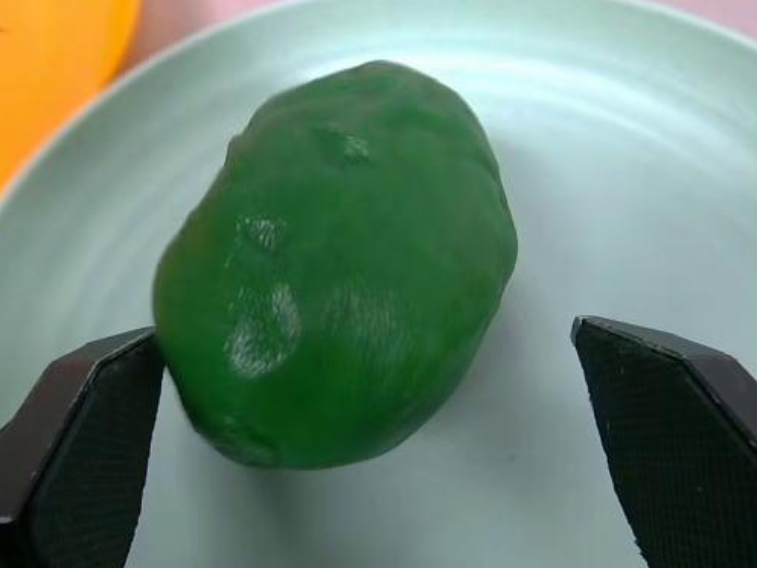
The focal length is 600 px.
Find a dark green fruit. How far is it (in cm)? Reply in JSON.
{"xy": [335, 267], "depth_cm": 7.9}
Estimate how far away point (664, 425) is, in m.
0.08
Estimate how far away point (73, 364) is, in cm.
7.9
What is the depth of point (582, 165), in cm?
14.1
